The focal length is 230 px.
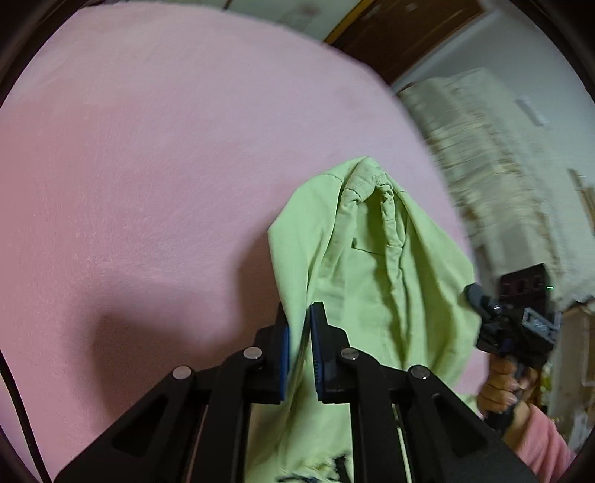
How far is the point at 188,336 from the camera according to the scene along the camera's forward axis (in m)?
0.142

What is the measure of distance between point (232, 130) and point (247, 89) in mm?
112

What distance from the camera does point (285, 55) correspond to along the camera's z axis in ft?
1.309

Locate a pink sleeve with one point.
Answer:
(543, 442)

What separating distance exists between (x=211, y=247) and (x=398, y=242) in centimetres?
16.7

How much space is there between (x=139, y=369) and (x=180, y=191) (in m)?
0.146

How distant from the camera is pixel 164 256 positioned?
15.2 cm

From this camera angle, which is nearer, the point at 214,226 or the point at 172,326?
the point at 172,326

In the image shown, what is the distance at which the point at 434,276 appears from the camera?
19.9 centimetres

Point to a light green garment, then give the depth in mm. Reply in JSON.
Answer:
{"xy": [376, 268], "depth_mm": 196}

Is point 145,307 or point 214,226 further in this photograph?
point 214,226

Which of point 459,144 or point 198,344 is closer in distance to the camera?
point 198,344

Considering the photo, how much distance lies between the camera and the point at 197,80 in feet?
0.771

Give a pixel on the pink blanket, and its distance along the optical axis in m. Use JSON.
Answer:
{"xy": [156, 156], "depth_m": 0.173}

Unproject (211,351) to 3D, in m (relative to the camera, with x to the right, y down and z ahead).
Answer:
(-0.061, 0.071, 0.146)

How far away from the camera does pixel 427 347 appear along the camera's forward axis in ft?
0.625

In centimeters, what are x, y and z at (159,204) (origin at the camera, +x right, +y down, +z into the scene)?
(-11.3, -3.9, 16.2)

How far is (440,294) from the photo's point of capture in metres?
0.194

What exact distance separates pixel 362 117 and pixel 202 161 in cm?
38.8

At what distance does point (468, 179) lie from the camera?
840 mm
